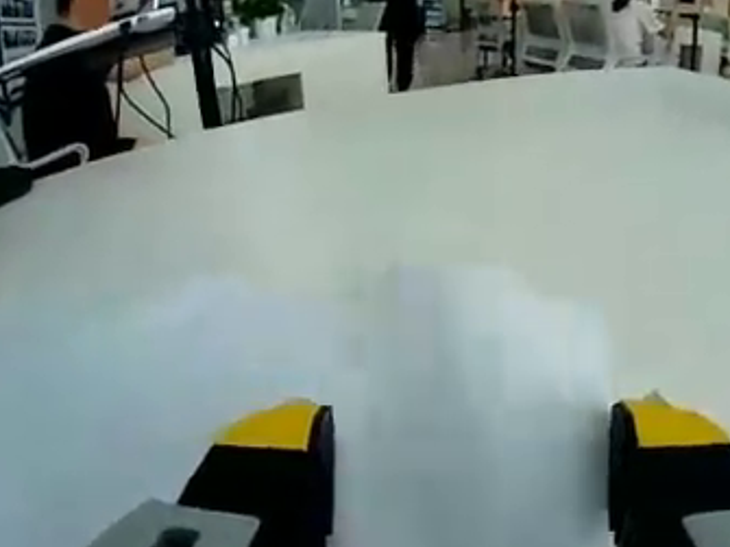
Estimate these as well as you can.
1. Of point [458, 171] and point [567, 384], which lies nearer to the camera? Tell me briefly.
Closer: point [567, 384]
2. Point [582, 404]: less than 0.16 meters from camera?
Yes
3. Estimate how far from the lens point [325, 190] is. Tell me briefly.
Point [325, 190] sits about 0.290 meters away.
